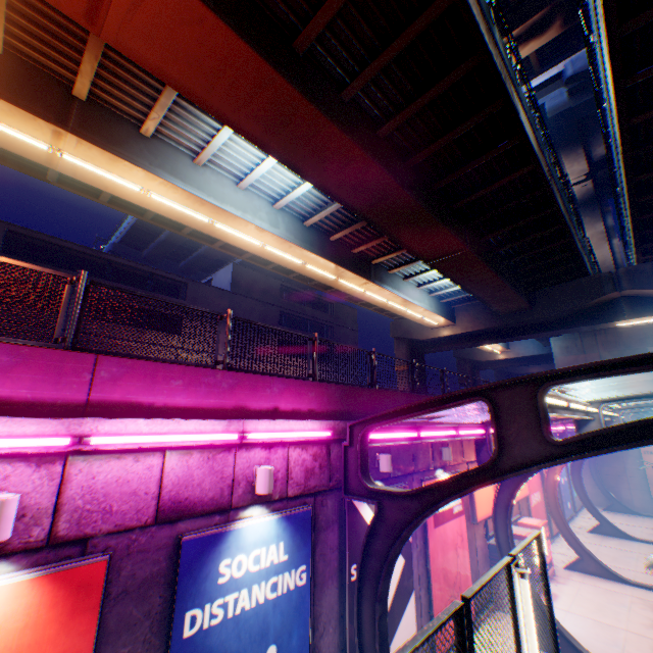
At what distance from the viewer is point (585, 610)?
1131 centimetres

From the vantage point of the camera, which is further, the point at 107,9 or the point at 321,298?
the point at 321,298

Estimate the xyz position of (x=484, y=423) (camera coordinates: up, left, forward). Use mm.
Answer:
(-3465, -5605, 11609)

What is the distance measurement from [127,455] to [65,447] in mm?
774

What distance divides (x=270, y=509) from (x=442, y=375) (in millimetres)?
9780

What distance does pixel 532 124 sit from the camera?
12219mm

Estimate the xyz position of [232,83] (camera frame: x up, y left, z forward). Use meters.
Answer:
(5.72, 2.22, 7.68)

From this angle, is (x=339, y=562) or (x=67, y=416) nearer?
(x=67, y=416)

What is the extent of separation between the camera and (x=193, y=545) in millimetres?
4875

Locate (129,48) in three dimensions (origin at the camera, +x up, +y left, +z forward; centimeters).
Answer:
(594, 422, 697)

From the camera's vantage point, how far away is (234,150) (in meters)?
11.6

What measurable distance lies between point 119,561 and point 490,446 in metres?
11.1

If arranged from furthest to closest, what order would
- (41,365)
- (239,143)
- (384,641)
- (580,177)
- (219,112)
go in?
(580,177), (239,143), (219,112), (384,641), (41,365)

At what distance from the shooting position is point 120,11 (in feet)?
20.8

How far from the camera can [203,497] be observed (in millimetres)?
5211

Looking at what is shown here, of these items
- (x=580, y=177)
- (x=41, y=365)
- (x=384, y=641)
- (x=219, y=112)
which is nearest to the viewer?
(x=41, y=365)

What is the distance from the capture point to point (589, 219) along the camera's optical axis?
112 feet

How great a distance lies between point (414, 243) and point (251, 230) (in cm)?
711

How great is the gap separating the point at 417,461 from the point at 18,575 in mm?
8908

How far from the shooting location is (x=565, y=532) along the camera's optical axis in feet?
48.8

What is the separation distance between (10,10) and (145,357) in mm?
9196

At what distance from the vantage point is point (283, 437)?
6.33 m

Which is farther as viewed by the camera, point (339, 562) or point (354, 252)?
point (354, 252)
